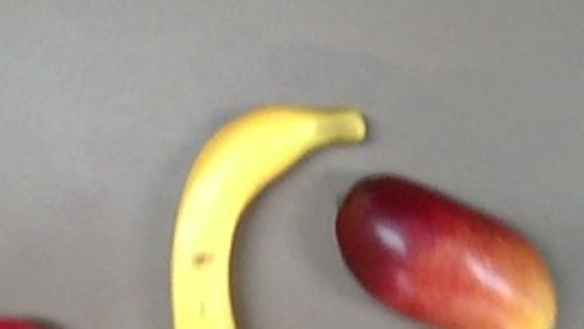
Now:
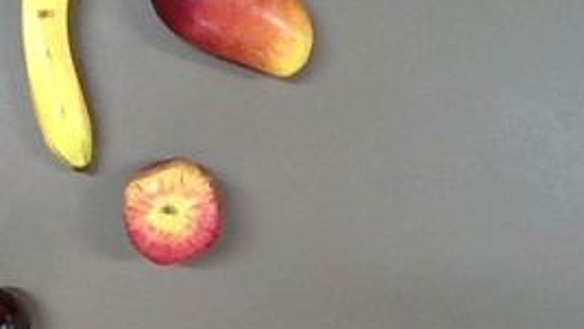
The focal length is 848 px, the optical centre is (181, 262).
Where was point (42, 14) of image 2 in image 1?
[199, 258]
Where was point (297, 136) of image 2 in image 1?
out of view
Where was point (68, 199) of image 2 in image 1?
out of view
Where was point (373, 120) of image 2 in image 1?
out of view
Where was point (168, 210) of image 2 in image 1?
out of view
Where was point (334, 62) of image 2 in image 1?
out of view
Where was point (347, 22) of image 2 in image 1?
out of view
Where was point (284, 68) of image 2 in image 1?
out of view
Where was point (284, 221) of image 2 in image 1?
out of view
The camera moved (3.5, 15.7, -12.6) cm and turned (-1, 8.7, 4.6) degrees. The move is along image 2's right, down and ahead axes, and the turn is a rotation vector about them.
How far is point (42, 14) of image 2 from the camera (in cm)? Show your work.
In image 1: (199, 258)
Lens distortion: small
With the camera's turn undone = (199, 258) rotated by (1, -8.7, -4.6) degrees = (69, 247)
Parallax in y = 247 - 14 = 233 px
Pixels from centre = 247 - 262 = -15 px
Depth = (focal length * move down - pixels from centre * move ahead) / parallax = (848 * 15.7 - (-15) * (-12.6)) / 233 = (13313.6 - 189) / 233 = 13124.6 / 233 = 56.3 cm
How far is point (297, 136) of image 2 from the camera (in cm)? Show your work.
In image 1: out of view, so can't triangulate
Estimated depth: about 60.6 cm
